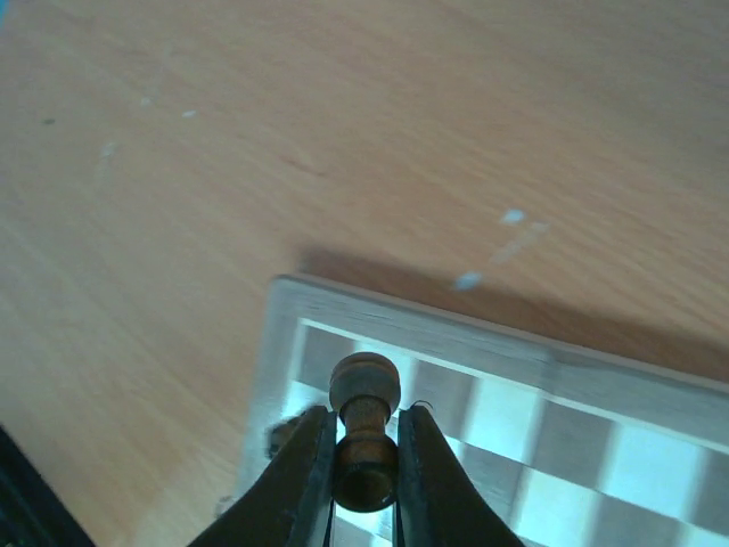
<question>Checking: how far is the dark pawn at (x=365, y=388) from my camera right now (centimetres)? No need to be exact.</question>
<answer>10 centimetres.</answer>
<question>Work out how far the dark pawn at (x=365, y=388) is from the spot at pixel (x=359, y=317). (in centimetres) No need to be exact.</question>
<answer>12 centimetres.</answer>
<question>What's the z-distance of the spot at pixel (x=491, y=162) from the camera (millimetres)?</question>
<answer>216 millimetres.</answer>
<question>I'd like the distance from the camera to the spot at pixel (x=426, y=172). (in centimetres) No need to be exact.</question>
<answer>23 centimetres.</answer>
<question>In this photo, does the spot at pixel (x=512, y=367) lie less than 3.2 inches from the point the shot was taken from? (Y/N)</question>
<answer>N.</answer>
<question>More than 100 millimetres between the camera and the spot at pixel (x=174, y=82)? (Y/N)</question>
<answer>Y.</answer>
